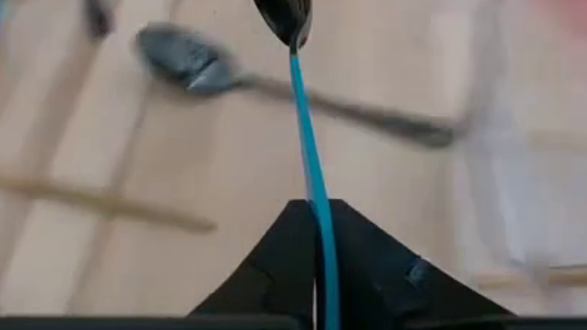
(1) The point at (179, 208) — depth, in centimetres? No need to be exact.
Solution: approximately 26 centimetres
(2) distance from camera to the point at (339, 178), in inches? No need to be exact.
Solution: approximately 11 inches
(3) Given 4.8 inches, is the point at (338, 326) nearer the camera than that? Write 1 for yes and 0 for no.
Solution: 1
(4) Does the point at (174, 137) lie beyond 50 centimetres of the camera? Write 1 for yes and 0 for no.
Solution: 0
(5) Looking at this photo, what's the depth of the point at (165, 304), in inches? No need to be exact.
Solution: approximately 9 inches
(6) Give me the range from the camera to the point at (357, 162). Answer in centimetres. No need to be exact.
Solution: approximately 28 centimetres
